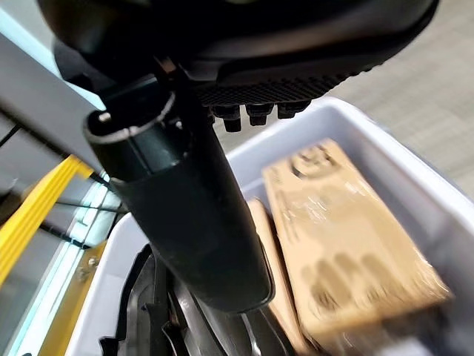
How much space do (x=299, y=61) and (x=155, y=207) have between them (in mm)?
52

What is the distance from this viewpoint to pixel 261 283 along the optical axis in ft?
0.282

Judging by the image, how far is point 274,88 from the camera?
0.216 ft

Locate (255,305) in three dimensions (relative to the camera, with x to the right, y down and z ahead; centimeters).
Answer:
(0.7, 4.8, 8.8)

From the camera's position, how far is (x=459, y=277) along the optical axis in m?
0.199

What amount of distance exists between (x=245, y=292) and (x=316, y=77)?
0.074m

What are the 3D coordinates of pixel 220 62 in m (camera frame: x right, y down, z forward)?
(-0.004, -0.029, 0.053)

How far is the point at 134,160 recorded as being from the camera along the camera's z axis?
2.16 inches

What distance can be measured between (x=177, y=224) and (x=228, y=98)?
4.2cm

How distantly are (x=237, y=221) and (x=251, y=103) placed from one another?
4.0 cm

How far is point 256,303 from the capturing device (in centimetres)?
8.8

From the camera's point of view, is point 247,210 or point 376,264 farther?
point 376,264

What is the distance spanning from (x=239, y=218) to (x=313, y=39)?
0.169ft

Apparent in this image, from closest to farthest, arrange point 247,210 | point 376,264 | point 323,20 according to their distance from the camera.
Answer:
point 323,20, point 247,210, point 376,264

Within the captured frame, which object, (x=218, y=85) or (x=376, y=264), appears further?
(x=376, y=264)

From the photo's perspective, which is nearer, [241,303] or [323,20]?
[323,20]

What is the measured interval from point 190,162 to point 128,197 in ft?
0.062

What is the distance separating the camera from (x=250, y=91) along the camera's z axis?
6.7 centimetres

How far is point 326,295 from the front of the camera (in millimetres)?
252

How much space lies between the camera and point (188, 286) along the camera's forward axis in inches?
3.12

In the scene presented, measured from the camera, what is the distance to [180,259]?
0.070 meters

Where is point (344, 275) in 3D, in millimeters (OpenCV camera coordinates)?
(122, 104, 256)

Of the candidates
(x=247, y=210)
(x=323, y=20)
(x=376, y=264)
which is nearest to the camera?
(x=323, y=20)
